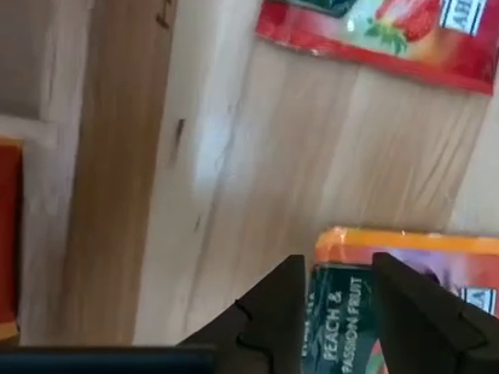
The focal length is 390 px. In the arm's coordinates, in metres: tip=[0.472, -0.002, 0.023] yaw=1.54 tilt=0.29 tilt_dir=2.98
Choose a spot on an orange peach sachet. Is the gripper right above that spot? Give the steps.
Orange peach sachet: at (342, 325)
Spot straight below the gripper: (334, 259)
Offset right in the image: about 0.004 m
Offset up in the image: about -0.023 m
Image right, in the arm's axes = (cos(yaw), sin(yaw)) = (cos(1.54), sin(1.54)) = (0.031, 1.000)
Image up, in the arm's axes = (-sin(yaw), cos(yaw)) = (-1.000, 0.031)
Move = offset right * image right + offset up * image up = 0.004 * (0.031, 1.000) + (-0.023) * (-1.000, 0.031) = (0.023, 0.003) m
Goal = tip + move = (0.472, -0.002) + (0.023, 0.003) = (0.495, 0.001) m
Distance to move = sqrt(0.023^2 + 0.003^2) = 0.023 m
Lined up (within 0.02 m)? 0.023 >= 0.02, so no
